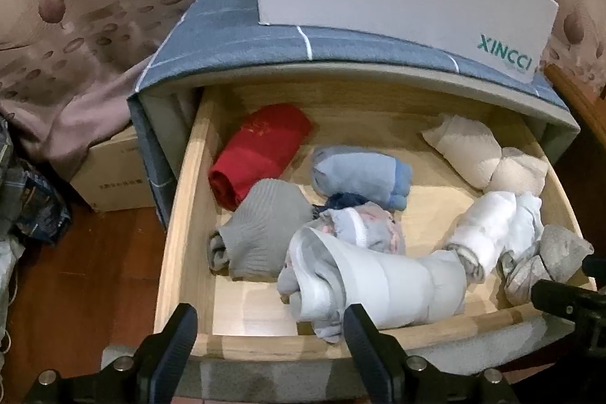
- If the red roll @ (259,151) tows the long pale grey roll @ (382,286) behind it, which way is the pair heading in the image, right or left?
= left
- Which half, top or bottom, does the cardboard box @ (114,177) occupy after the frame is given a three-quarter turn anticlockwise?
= top
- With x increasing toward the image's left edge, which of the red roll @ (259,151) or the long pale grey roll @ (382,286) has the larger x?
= the red roll
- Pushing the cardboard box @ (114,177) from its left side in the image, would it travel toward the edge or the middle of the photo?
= the middle
